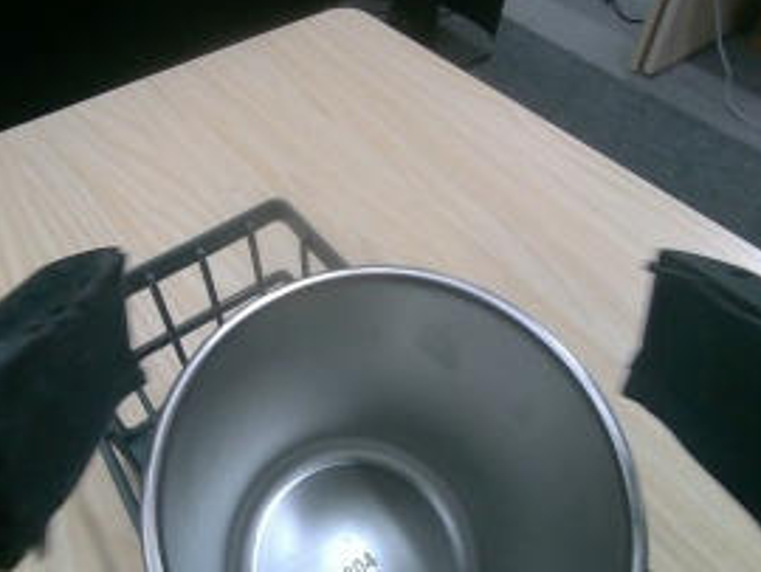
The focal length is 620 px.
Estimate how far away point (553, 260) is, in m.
0.335
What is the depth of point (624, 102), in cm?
149.1
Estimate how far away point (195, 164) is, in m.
0.399
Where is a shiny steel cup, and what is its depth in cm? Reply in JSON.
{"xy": [466, 424], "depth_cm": 15.1}
